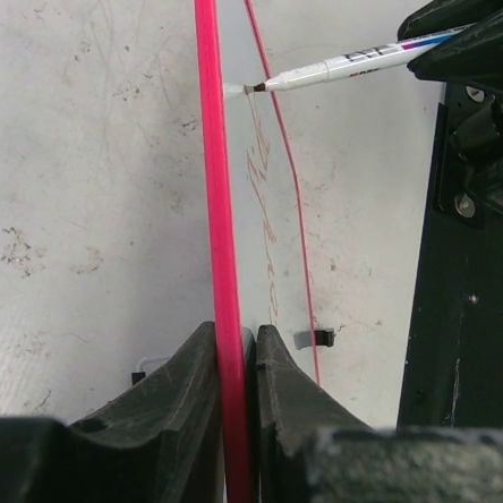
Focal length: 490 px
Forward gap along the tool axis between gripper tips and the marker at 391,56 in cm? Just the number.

13.9

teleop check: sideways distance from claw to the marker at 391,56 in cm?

right 6.5

